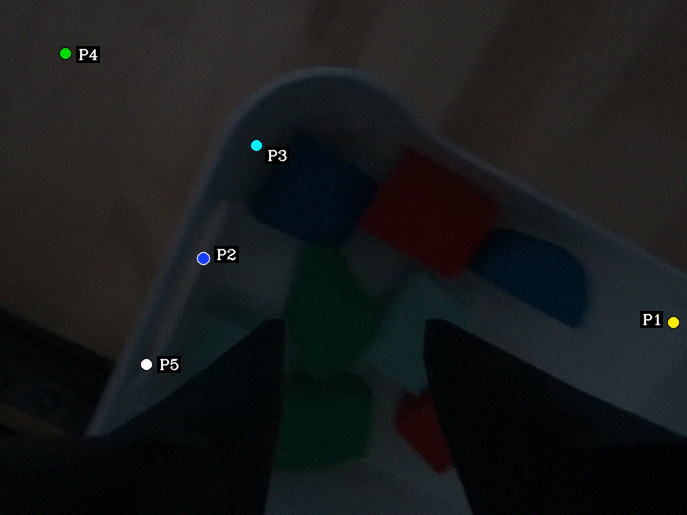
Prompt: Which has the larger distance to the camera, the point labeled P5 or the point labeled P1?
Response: The point labeled P1 is the farther one.

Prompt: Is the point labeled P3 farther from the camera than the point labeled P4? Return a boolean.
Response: false

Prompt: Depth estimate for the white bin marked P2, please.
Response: Approximately 13 centimeters.

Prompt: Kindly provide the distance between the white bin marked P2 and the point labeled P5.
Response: approx 3 centimeters

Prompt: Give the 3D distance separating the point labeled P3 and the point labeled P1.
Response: It comes to 18 centimeters.

